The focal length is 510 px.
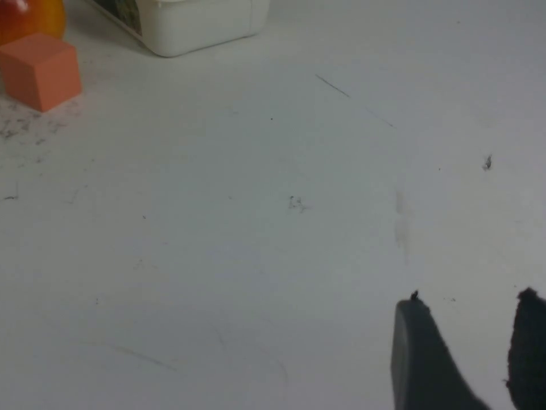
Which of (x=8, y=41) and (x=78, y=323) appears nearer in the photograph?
(x=78, y=323)

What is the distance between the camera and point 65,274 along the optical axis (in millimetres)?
246

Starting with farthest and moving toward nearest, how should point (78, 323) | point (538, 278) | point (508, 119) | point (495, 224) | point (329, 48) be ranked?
point (329, 48)
point (508, 119)
point (495, 224)
point (538, 278)
point (78, 323)

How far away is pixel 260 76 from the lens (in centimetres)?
40.1

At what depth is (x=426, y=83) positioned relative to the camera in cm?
40.3

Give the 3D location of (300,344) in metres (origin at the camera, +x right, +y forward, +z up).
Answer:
(0.012, 0.224, -0.061)

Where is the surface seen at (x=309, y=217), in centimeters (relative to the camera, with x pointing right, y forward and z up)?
(2.0, 28.4, -0.7)

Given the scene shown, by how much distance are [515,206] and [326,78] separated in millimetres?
174

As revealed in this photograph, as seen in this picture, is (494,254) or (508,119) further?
(508,119)

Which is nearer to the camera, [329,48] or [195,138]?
[195,138]

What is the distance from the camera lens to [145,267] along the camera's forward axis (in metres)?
0.25

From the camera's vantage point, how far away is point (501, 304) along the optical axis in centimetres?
24.6

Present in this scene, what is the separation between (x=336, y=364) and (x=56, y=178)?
192 mm

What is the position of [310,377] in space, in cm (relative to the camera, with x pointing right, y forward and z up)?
(1.5, 21.2, -7.1)

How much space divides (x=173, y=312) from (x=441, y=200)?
16.7 cm

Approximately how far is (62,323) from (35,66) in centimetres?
18.3

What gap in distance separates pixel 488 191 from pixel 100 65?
29.5 cm

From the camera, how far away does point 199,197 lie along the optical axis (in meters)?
0.29

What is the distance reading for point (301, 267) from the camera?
256 mm

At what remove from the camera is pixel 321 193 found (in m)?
0.30

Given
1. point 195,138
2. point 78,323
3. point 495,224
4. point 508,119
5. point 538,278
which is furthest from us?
point 508,119

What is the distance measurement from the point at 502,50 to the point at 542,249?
0.804 ft

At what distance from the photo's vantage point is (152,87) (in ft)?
1.25
